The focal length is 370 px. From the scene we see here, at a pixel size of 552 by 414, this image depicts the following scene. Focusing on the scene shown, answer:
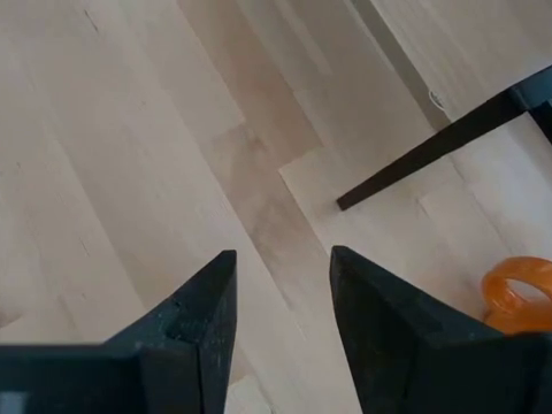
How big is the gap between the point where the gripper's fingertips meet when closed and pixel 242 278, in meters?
0.179

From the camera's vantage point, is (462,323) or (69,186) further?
(69,186)

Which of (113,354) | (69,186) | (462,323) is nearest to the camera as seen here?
(113,354)

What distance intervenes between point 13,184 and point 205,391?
27.8cm

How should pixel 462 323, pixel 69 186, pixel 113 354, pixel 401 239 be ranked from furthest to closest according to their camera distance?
pixel 401 239 → pixel 69 186 → pixel 462 323 → pixel 113 354

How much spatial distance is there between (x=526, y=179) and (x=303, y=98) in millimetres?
213

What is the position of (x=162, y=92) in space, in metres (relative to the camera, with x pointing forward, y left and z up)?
(0.303, 0.095, 0.095)

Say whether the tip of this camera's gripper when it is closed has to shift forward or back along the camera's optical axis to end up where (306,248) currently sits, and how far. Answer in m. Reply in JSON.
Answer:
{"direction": "forward", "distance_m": 0.188}

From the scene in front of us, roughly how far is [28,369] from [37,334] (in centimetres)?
26.8

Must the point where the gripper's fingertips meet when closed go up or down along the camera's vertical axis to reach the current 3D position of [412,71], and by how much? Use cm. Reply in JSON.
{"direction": "up", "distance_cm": 8.1}

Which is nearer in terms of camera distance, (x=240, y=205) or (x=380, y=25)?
(x=380, y=25)

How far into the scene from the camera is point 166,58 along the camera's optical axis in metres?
0.310

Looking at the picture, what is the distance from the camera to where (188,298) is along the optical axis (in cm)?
7.3

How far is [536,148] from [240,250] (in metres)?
0.288

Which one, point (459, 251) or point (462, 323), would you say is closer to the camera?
point (462, 323)

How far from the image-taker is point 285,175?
12.11 inches

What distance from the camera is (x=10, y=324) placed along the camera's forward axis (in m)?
0.244

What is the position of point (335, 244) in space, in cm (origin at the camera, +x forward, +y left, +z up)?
(30.3, -4.6, -3.0)

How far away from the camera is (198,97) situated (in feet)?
1.010

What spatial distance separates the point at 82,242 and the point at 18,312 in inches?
2.50

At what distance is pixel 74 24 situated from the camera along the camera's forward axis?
11.83 inches

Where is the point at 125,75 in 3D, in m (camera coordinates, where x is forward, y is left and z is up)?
(0.300, 0.125, 0.109)

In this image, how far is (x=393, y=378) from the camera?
0.071 meters

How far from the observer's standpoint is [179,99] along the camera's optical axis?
30.4 centimetres

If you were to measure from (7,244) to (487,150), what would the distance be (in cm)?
40.3

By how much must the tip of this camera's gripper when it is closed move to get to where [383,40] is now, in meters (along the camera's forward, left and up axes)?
(0.073, -0.049, 0.099)

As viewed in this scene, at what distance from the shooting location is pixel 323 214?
306mm
